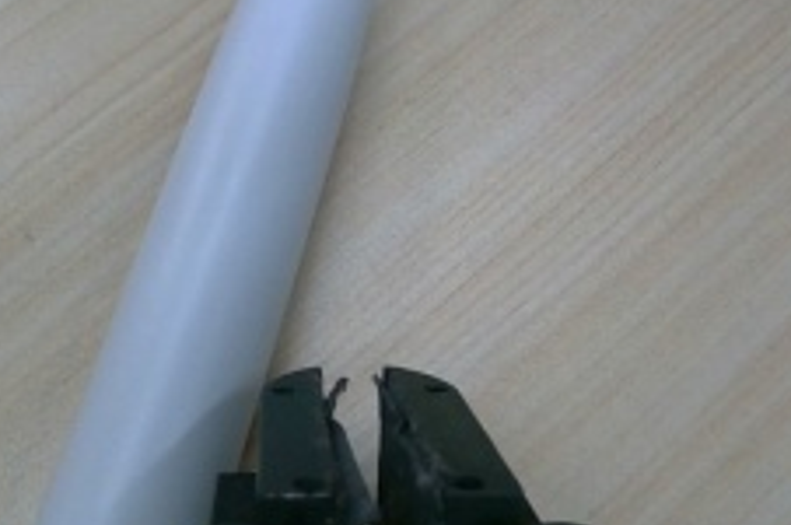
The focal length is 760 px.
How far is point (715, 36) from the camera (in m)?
0.145
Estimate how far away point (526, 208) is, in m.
0.136
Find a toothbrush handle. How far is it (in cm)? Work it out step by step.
Position in the image: (208, 292)
Endpoints: (128, 285), (275, 339)
Size in the image = √((275 - 128)² + (339 - 285)²) = 157 px
Physical size ≈ 2.5 cm
Distance from the camera = focal length × physical size / size in the image = 760 × 2.5 / 157 = 12.1 cm
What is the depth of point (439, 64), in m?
0.146
